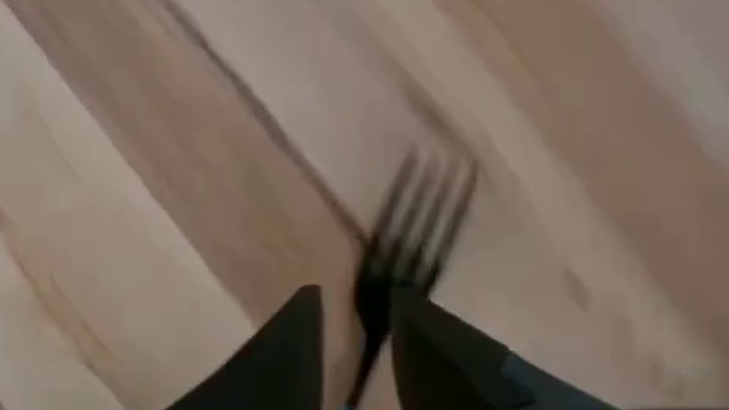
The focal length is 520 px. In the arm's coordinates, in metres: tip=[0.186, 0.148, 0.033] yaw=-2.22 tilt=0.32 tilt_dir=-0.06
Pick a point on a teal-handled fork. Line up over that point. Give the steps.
Teal-handled fork: at (407, 241)
Spot straight below the gripper: (376, 266)
Offset right in the picture ≈ 0.009 m
Offset up in the picture ≈ 0.007 m
Picture right, in the arm's axes = (cos(yaw), sin(yaw)) = (cos(-2.22), sin(-2.22)) = (-0.605, -0.797)
Picture up, in the arm's axes = (-sin(yaw), cos(yaw)) = (0.797, -0.605)
Move = offset right × picture right + offset up × picture up = 0.009 × (-0.605, -0.797) + 0.007 × (0.797, -0.605) = (0.000, -0.011) m
New position = tip + move = (0.186, 0.148) + (0.000, -0.011) = (0.186, 0.137) m
Distance to move = √(0.000² + (-0.011)²) = 0.011 m
Lined up to begin with (within 0.02 m)? 0.011 < 0.02, so yes
